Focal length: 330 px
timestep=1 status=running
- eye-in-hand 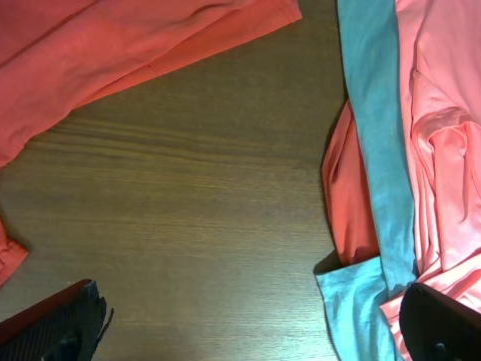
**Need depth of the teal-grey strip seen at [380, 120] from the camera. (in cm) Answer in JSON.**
{"answer_cm": 37.2}

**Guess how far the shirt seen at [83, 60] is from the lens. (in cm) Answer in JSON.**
{"answer_cm": 34.0}

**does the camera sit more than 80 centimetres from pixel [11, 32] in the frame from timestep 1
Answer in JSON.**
{"answer": false}

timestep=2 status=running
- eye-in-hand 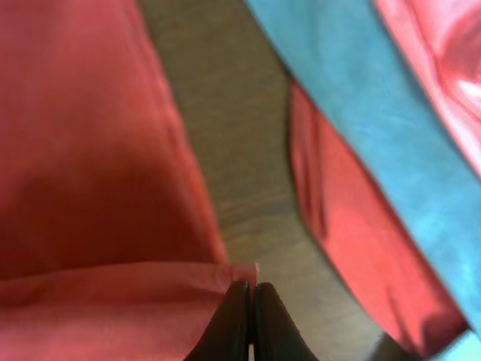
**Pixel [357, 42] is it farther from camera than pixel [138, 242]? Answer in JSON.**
{"answer": false}

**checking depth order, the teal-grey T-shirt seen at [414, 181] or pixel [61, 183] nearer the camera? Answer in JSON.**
{"answer": "teal-grey T-shirt seen at [414, 181]"}

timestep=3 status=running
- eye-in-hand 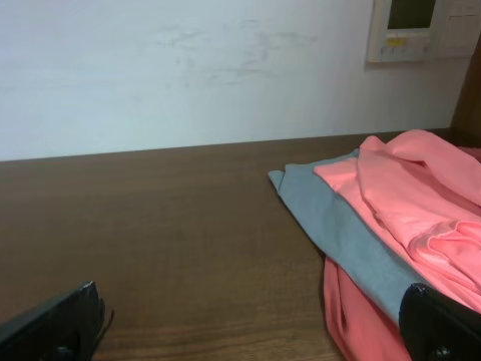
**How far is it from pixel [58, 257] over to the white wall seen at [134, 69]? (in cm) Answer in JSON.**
{"answer_cm": 32.6}

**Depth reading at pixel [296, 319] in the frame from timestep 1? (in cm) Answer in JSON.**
{"answer_cm": 37.3}

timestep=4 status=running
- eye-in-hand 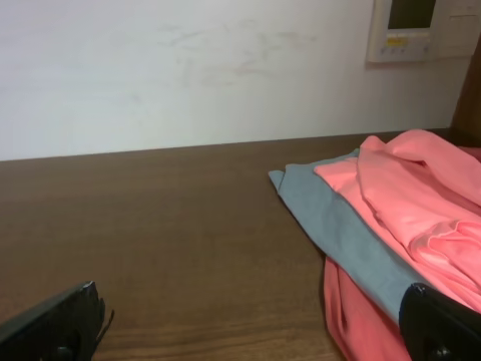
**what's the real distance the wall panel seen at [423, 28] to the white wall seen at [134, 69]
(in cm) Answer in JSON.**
{"answer_cm": 50.9}

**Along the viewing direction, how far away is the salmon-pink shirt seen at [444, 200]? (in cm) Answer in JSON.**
{"answer_cm": 36.9}

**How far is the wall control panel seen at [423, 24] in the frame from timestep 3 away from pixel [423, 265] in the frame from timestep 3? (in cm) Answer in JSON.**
{"answer_cm": 46.8}

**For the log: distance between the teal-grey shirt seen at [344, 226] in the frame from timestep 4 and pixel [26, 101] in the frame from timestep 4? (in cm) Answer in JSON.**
{"answer_cm": 54.2}

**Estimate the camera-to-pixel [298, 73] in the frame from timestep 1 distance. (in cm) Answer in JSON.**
{"answer_cm": 37.5}

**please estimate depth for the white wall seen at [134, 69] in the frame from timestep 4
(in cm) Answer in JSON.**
{"answer_cm": 54.7}

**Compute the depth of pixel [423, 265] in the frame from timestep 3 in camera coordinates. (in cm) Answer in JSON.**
{"answer_cm": 29.1}

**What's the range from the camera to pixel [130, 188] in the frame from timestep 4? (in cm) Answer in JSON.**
{"answer_cm": 49.4}

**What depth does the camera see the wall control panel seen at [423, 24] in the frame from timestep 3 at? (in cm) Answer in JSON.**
{"answer_cm": 55.8}

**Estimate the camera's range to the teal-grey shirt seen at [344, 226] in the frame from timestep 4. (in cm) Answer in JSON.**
{"answer_cm": 37.2}

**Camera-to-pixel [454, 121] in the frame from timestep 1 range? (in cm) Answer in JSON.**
{"answer_cm": 36.4}

